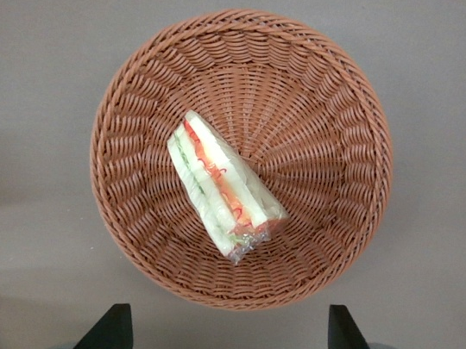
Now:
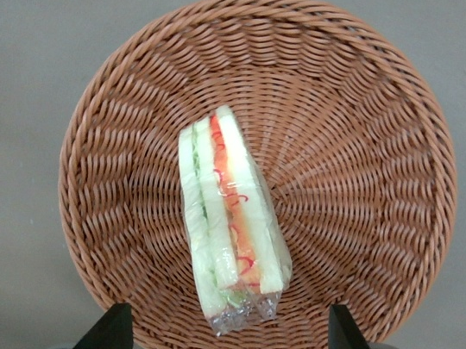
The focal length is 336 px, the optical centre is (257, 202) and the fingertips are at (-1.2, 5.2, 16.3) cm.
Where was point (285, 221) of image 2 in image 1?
[268, 177]
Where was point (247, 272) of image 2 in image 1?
[240, 217]
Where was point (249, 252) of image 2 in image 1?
[238, 204]
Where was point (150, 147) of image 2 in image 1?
[151, 162]
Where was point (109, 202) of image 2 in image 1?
[138, 212]
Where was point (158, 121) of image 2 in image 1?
[149, 141]
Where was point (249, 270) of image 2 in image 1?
[241, 215]
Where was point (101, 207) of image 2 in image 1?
[134, 217]
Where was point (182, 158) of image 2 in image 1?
[174, 160]
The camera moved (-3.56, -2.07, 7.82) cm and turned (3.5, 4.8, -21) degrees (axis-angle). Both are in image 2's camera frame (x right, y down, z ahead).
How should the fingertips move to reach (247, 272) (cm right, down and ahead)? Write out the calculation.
In image 1: (240, 217)
Lens distortion: small
Without the rotation = (240, 217) rotated by (-3.5, -4.8, 21) degrees = (204, 225)
Parallax in y = 225 - 272 = -47 px
Pixels from centre = 225 - 202 = 23 px
Depth = (focal length * move down - pixels from centre * move ahead) / parallax = (336 * (-2.07) - 23 * 7.82) / (-47) = (-695.52 - 179.86) / (-47) = -875.38 / (-47) = 18.6 cm
Right of the camera = (x - centre x) * depth / focal length = (247 - 257) * 18.6 / 336 = -0.6 cm
Down from the camera = (y - centre y) * depth / focal length = (272 - 202) * 18.6 / 336 = 3.9 cm
From the fingertips = (right, down, depth) - fingertips = (-0.6, 3.9, 18.6) - (-1.2, 5.2, 16.3) = (0.6, -1.3, 2.3) cm
Between the fingers? no
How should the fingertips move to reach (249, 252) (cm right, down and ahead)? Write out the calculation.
In image 1: (238, 204)
Lens distortion: small
Without the rotation = (238, 204) rotated by (-3.5, -4.8, 21) degrees = (207, 212)
Parallax in x = 207 - 249 = -42 px
Pixels from centre = 207 - 257 = -50 px
Depth = (focal length * move right - pixels from centre * move ahead) / parallax = (336 * (-3.56) - (-50) * 7.82) / (-42) = (-1196.16 - (-391)) / (-42) = -805.16 / (-42) = 19.2 cm
Right of the camera = (x - centre x) * depth / focal length = (249 - 257) * 19.2 / 336 = -0.5 cm
Down from the camera = (y - centre y) * depth / focal length = (252 - 202) * 19.2 / 336 = 2.9 cm
From the fingertips = (right, down, depth) - fingertips = (-0.5, 2.9, 19.2) - (-1.2, 5.2, 16.3) = (0.7, -2.3, 2.9) cm
Between the fingers? no
